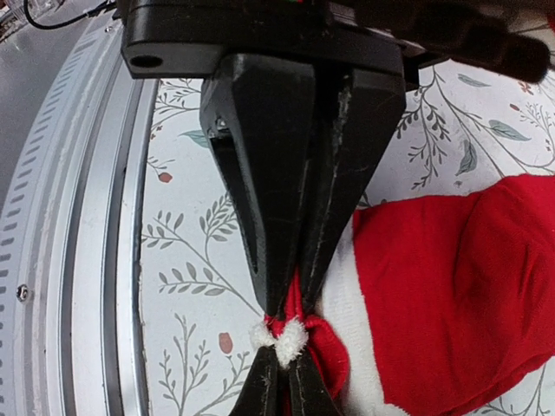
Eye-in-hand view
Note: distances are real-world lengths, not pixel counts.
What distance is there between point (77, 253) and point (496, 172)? Approximately 8.9in.
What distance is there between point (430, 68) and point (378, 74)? Approximately 5.6in.
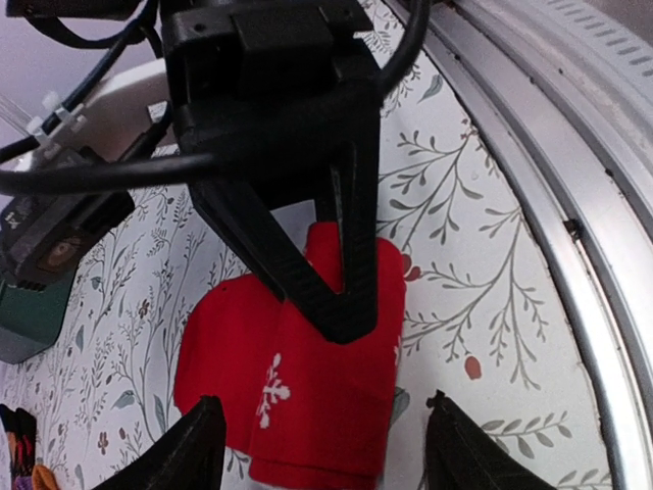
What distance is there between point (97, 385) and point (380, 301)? Approximately 9.3in.
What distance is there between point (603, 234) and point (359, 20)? Approximately 4.5in.
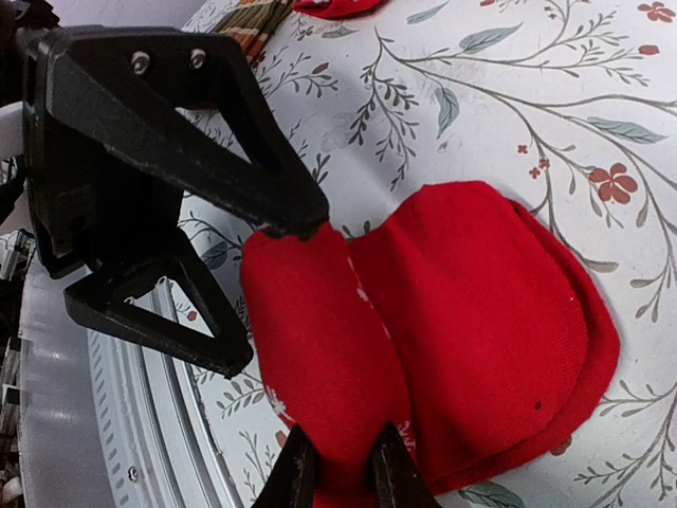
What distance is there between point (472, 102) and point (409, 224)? Approximately 2.4in.
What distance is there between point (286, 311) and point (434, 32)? Approximately 6.0in.
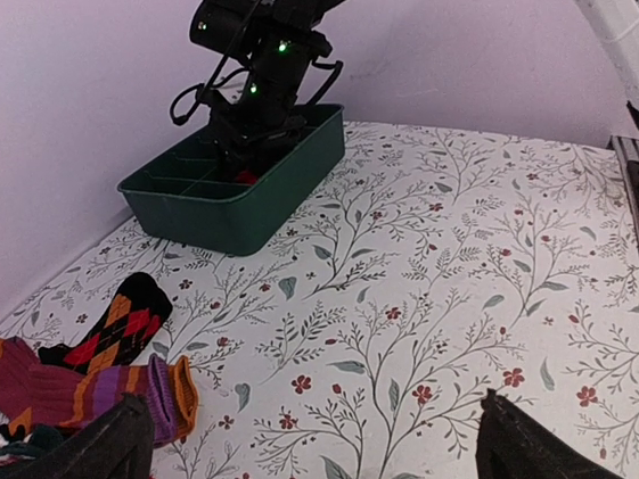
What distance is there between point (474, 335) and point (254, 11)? Approximately 13.9in.
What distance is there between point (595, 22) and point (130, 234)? Approximately 26.1in.
